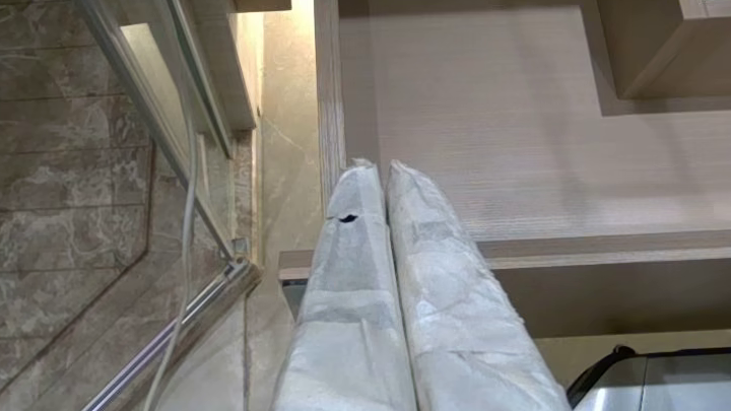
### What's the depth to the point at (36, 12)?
901 millimetres

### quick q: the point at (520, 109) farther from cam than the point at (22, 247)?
No

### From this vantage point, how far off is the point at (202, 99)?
668 millimetres

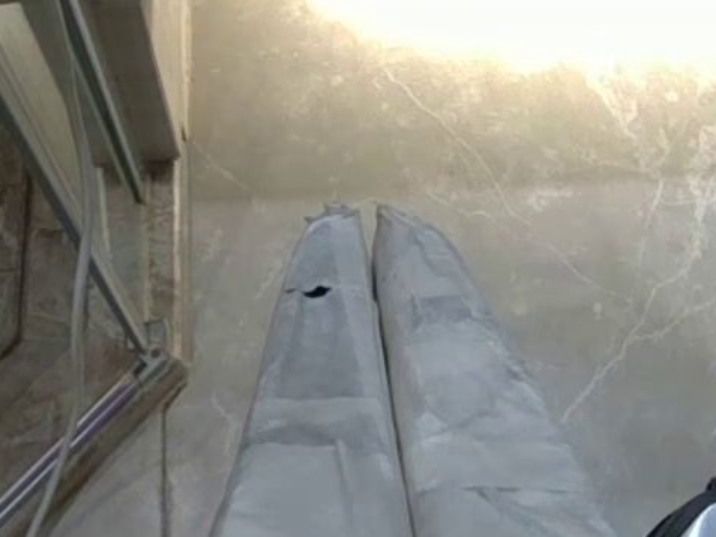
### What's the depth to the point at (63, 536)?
730 millimetres

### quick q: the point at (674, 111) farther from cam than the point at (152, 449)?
Yes

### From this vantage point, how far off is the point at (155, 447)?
767 millimetres

